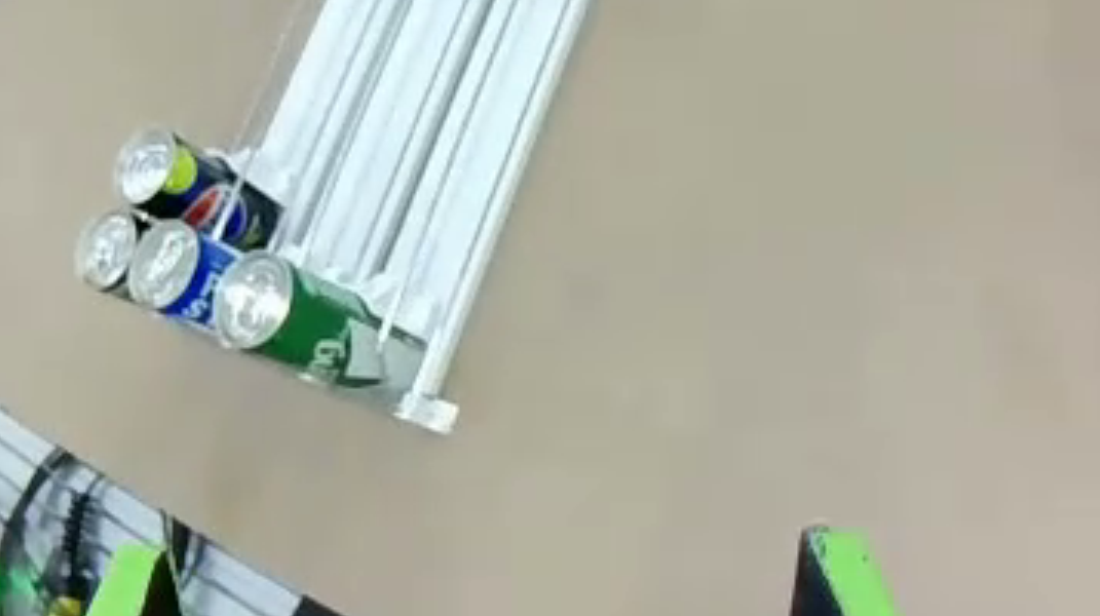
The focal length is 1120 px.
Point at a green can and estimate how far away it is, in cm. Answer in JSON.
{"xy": [275, 312], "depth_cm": 55.0}
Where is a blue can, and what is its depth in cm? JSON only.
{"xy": [180, 266], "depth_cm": 59.2}
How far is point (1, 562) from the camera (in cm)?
95.0
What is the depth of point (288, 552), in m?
0.667
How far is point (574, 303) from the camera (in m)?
0.636
